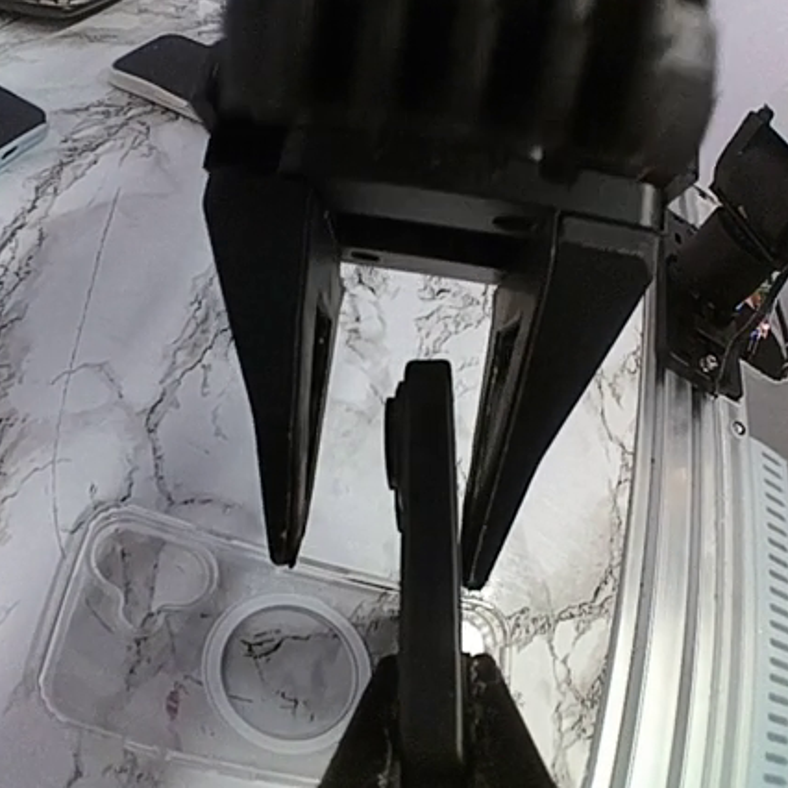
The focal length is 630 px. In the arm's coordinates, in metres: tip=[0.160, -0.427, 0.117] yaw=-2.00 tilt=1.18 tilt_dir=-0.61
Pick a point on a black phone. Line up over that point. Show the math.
Black phone: at (424, 531)
Going straight down, the gripper lands at: (296, 737)
Offset right in the picture ≈ -0.013 m, after correcting for the viewing angle (in raw pixels, the point is right of the landing spot)
Offset up in the picture ≈ 0.014 m
Picture right, in the arm's axes = (cos(yaw), sin(yaw)) = (cos(-2.00), sin(-2.00)) = (-0.416, -0.909)
Picture up, in the arm's axes = (-sin(yaw), cos(yaw)) = (0.909, -0.416)
Move = offset right · picture right + offset up · picture up = -0.013 · (-0.416, -0.909) + 0.014 · (0.909, -0.416) = (0.018, 0.006) m
Goal = tip + move = (0.160, -0.427) + (0.018, 0.006) = (0.178, -0.421) m
Distance to move = √(0.018² + 0.006²) = 0.019 m
Lined up before the move (within 0.02 m)? 0.019 < 0.02, so yes
